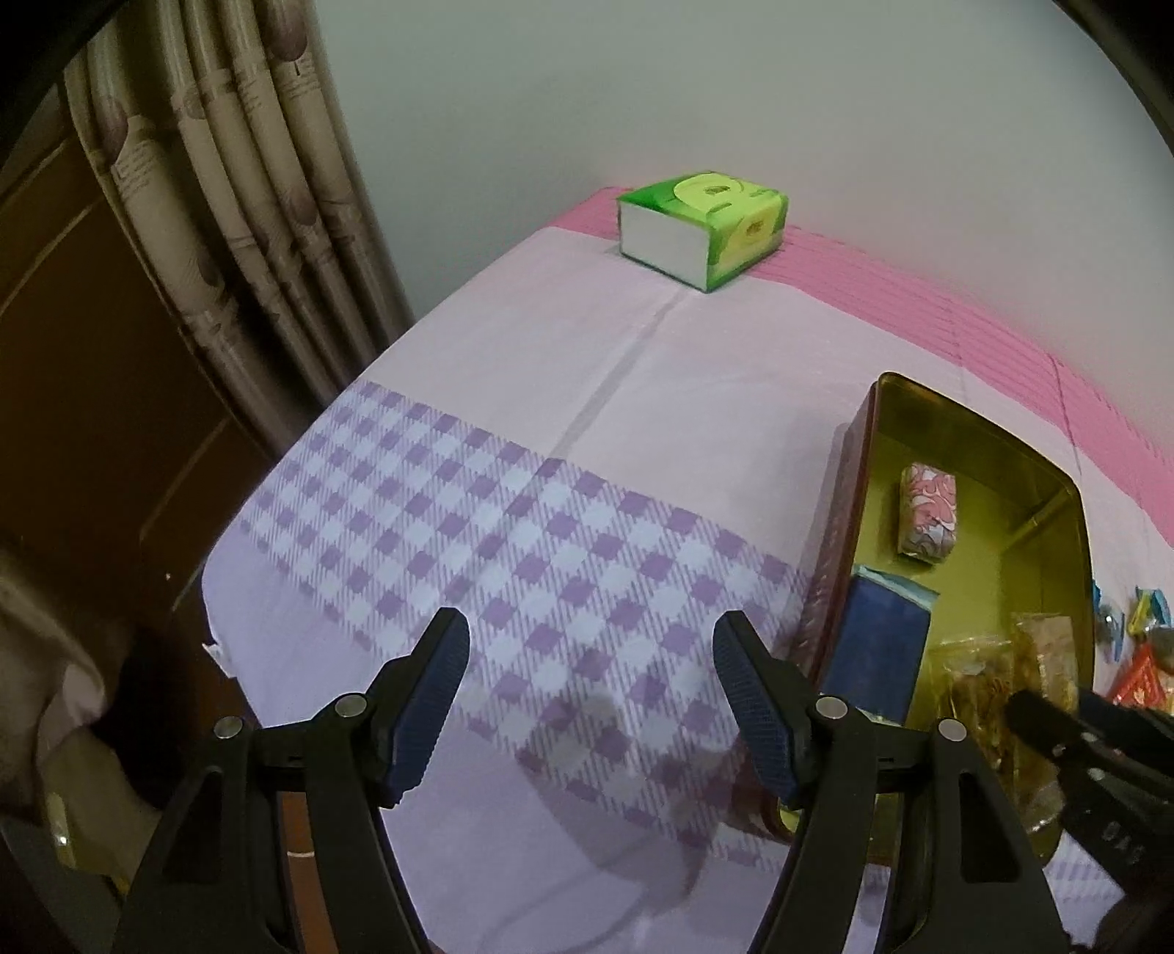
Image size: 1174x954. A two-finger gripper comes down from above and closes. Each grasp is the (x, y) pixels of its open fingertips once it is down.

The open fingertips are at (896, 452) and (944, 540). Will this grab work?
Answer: No

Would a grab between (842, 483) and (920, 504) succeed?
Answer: No

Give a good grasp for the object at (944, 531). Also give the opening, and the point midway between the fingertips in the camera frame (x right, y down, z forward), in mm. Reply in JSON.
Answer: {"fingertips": [[873, 506], [962, 529]], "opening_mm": 66, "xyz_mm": [184, 12, 200]}

